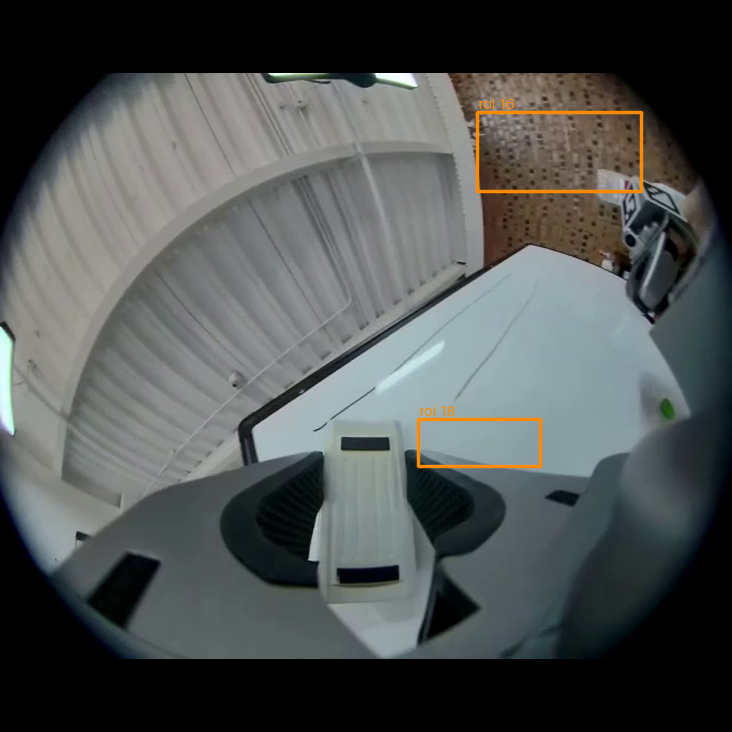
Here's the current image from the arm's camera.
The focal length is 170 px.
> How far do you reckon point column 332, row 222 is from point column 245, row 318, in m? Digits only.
1.1
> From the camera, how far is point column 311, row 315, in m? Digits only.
1.6
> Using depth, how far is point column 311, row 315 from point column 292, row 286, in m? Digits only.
0.3
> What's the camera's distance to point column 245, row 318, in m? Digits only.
1.2
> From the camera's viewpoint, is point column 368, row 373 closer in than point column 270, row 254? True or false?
true
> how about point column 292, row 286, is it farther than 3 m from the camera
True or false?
false
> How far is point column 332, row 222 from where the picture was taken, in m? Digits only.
1.2
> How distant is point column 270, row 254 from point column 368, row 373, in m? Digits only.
1.4
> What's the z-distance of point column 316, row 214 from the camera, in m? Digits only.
1.1
